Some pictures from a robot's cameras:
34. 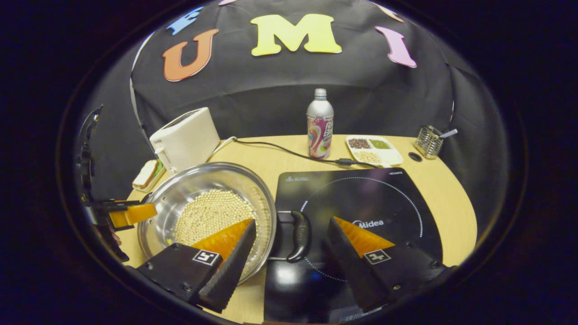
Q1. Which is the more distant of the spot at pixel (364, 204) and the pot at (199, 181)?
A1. the pot at (199, 181)

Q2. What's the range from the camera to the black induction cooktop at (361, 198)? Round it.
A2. 22 cm

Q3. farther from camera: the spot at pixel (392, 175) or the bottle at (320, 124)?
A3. the bottle at (320, 124)

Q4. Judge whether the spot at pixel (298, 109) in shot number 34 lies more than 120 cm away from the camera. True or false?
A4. false

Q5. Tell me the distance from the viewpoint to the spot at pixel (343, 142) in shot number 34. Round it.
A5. 44 cm

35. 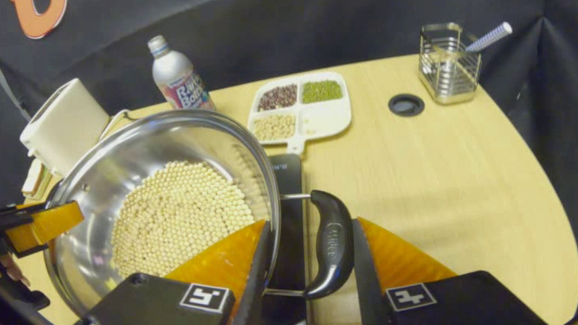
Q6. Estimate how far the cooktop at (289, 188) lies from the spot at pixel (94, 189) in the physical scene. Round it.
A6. 23 cm

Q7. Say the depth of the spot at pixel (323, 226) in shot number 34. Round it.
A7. 18 cm

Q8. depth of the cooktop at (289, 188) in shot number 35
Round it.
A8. 26 cm

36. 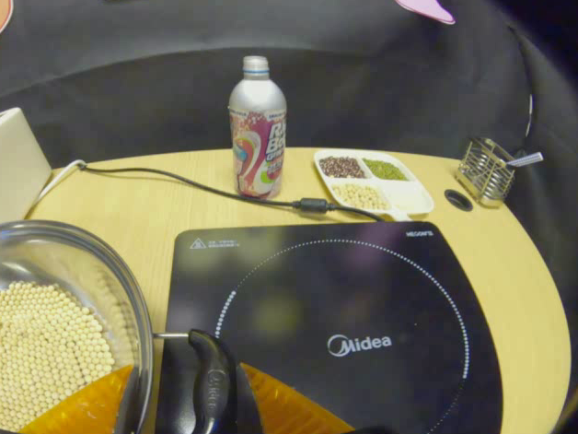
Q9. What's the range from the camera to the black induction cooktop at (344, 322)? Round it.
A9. 20 cm

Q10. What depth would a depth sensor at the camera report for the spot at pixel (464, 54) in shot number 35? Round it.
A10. 25 cm

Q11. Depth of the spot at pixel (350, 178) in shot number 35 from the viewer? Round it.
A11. 29 cm

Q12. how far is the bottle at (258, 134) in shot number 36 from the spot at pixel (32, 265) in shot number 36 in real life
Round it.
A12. 27 cm

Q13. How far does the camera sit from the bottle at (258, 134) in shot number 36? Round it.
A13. 32 cm

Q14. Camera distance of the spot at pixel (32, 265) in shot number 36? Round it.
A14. 16 cm

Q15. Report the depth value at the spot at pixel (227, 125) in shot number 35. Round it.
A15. 21 cm

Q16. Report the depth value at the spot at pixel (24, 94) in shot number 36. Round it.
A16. 36 cm

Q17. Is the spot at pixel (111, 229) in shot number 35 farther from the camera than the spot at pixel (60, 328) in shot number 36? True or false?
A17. true

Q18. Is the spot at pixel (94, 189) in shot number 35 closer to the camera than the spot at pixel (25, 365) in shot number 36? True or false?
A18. false

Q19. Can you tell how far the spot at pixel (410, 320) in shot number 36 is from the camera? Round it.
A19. 21 cm

